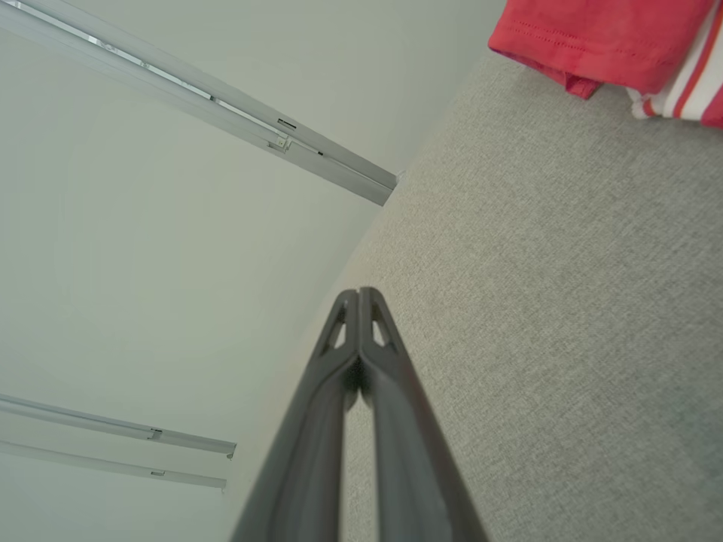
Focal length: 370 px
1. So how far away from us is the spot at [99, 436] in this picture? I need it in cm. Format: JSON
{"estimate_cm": 105.6}
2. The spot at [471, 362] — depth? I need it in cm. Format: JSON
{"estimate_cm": 22.9}
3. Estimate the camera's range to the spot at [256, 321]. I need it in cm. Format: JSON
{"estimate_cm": 95.0}
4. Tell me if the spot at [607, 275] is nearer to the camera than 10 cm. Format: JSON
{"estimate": false}
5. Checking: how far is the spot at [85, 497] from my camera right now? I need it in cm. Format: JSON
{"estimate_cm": 94.1}
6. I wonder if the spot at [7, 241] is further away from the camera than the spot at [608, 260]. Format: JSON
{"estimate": true}
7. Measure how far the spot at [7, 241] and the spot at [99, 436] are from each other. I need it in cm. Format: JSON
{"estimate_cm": 65.3}
